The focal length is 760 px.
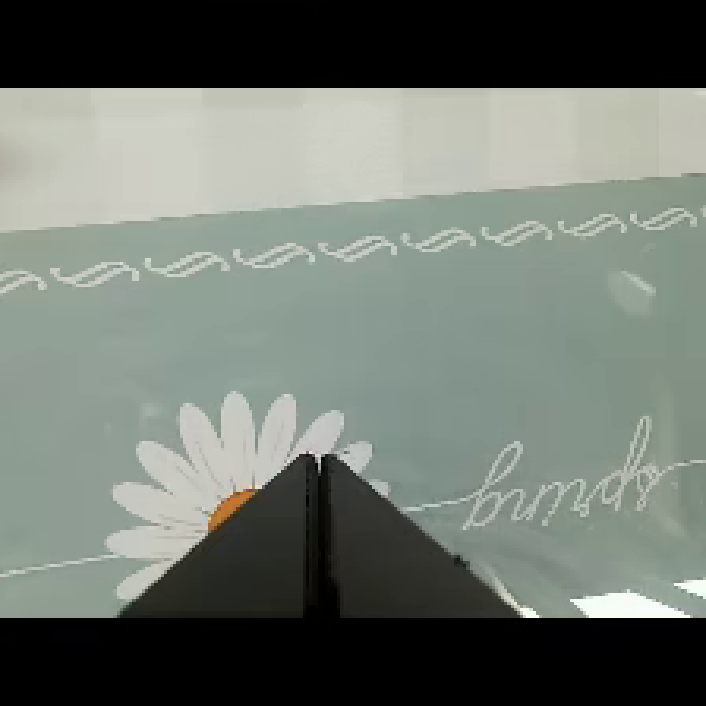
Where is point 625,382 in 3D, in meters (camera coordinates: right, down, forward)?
(0.133, 0.008, 0.339)

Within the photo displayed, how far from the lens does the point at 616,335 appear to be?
0.335 m

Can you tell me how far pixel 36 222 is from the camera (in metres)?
0.280

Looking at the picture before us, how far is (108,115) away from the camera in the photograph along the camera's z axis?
0.917 feet

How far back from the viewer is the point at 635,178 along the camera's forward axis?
326 millimetres

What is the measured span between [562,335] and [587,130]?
8.7cm

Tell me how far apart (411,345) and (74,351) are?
0.134m

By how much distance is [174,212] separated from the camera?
0.290m

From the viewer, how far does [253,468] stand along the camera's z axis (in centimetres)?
31.0

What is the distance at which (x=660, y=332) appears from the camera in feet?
1.112

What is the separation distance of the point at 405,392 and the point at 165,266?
110 mm

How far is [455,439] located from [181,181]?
155mm

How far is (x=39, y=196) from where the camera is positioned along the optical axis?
27.9 cm

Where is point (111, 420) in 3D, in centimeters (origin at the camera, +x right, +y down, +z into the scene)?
(-8.5, 2.2, 29.6)

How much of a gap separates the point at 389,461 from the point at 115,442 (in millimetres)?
113

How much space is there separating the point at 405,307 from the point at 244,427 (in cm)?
8.2

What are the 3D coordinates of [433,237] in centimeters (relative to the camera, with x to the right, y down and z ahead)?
(4.3, -5.2, 31.2)

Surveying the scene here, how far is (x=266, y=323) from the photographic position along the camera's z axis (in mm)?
303
